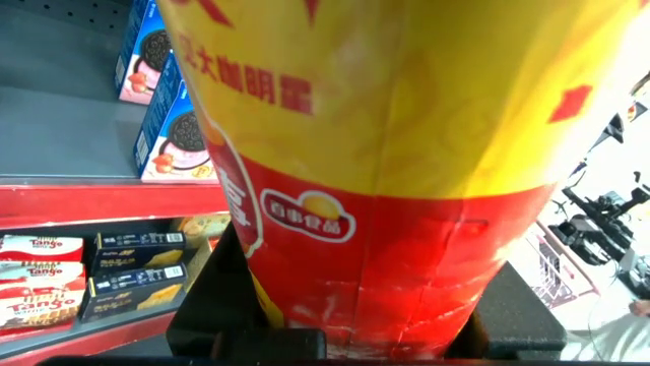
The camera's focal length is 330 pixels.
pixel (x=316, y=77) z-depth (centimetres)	3.9
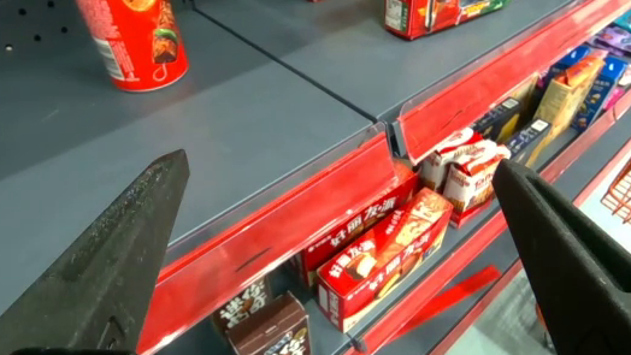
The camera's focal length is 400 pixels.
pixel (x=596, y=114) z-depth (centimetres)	84.8
